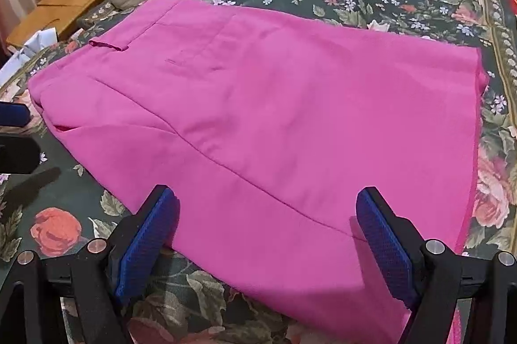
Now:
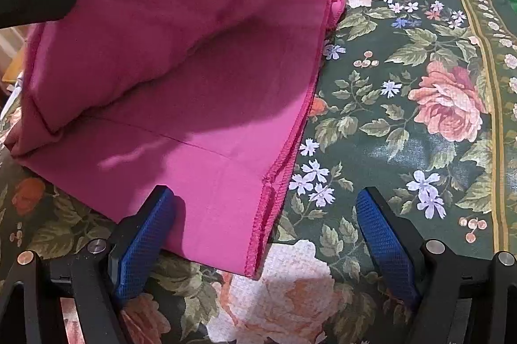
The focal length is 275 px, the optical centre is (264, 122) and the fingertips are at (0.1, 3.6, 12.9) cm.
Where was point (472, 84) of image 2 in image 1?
[507, 175]
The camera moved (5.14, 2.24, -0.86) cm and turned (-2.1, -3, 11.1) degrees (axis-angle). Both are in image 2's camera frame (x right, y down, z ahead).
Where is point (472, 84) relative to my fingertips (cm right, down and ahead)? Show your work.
Same point in image 1: (507, 175)
Lens distortion: too large to triangulate
Depth ~ 13.3 cm
Right of the camera ~ 12.9 cm
Down from the camera ~ -2.4 cm
From the fingertips = (right, down, depth) - fingertips = (12.9, -2.4, 13.3) - (0.1, 3.6, 12.9) = (12.8, -6.0, 0.4) cm
Between the fingers? no
